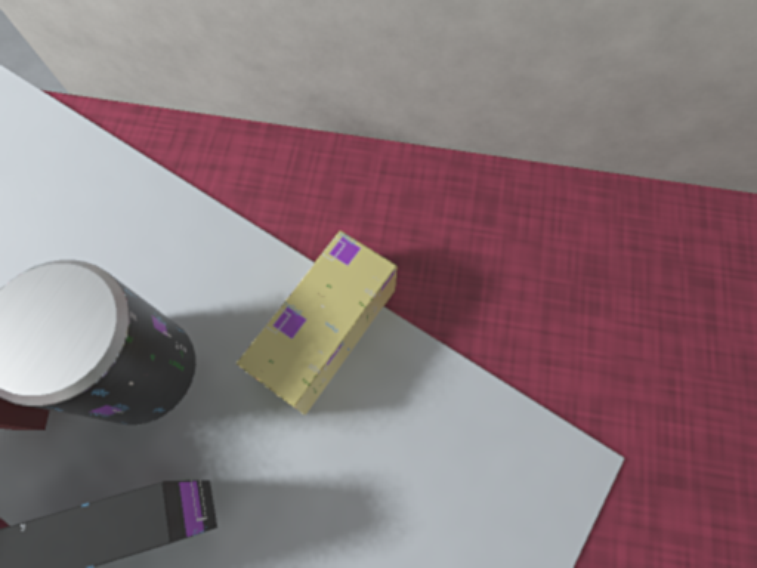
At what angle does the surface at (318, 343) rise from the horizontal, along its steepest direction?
0°
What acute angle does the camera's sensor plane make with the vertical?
70°
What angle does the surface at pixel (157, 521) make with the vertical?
90°
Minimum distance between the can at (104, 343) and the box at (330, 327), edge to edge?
4 centimeters
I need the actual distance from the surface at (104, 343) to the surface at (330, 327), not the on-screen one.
12 centimeters
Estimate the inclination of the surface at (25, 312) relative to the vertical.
90°
